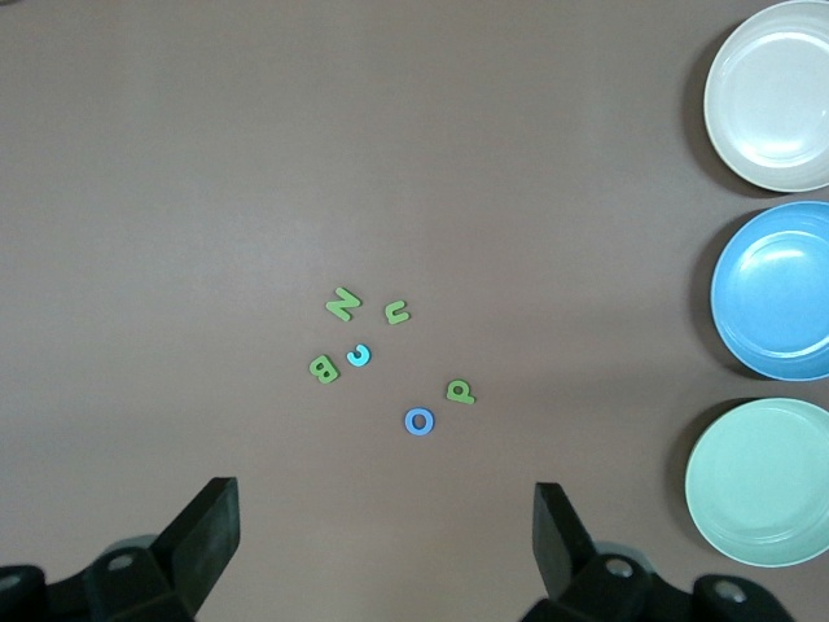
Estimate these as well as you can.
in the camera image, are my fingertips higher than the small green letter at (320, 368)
No.

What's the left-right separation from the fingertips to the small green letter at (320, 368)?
Left by 4.2 in.

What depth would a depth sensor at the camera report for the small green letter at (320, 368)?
23.3 in.

